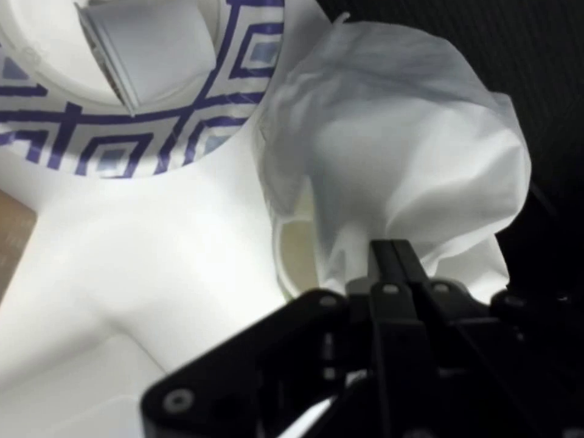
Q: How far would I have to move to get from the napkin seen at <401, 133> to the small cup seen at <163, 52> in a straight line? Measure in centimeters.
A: approximately 10.5 centimeters
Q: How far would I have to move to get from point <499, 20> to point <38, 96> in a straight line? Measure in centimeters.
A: approximately 120.9 centimeters
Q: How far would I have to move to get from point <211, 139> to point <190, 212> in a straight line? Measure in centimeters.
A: approximately 6.6 centimeters
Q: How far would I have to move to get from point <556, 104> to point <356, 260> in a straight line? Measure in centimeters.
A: approximately 139.1 centimeters
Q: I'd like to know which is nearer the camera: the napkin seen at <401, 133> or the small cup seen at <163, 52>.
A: the napkin
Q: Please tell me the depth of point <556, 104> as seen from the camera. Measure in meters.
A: approximately 1.285 meters
